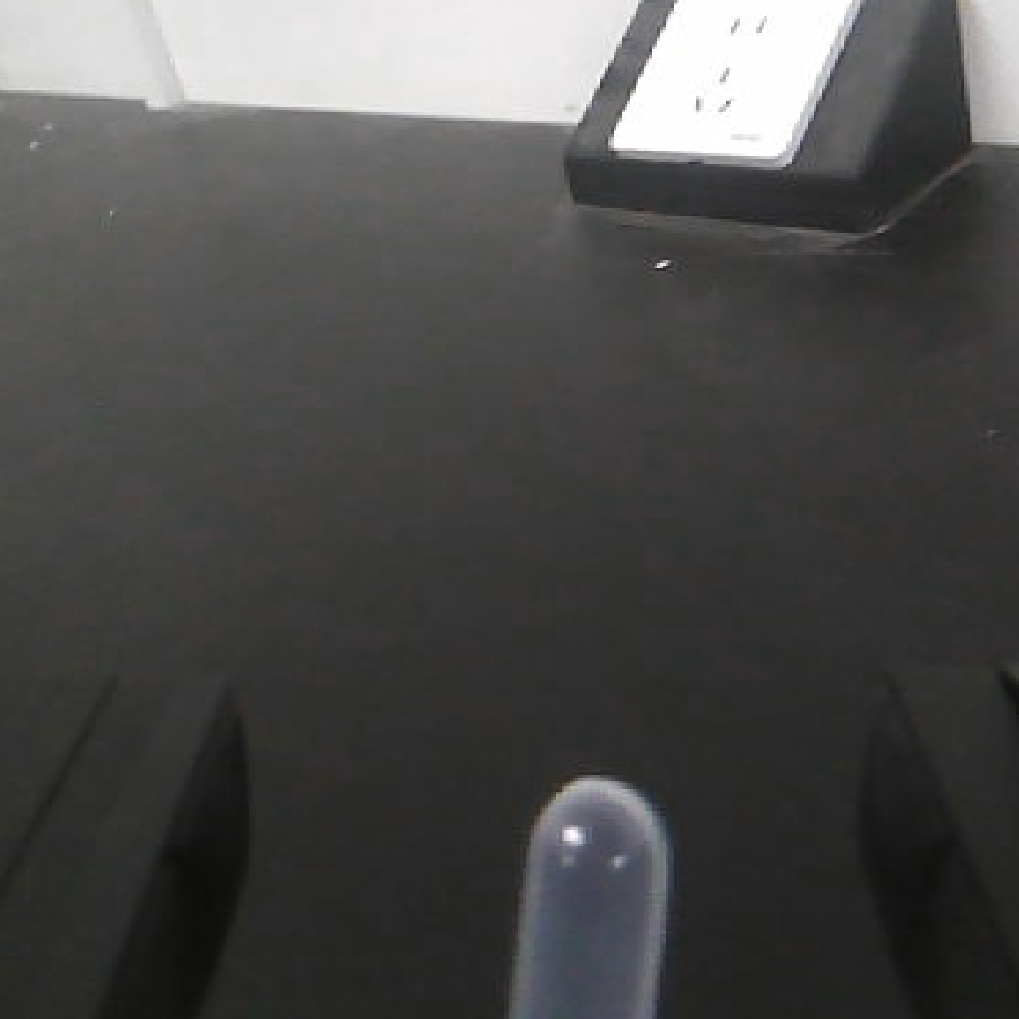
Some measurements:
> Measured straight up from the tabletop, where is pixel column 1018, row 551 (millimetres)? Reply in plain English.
Its height is 0 mm.
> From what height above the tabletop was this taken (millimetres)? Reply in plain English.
The camera is at 219 mm.
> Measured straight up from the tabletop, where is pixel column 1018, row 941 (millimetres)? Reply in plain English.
Its height is 146 mm.
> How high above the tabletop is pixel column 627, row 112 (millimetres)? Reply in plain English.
Its height is 39 mm.
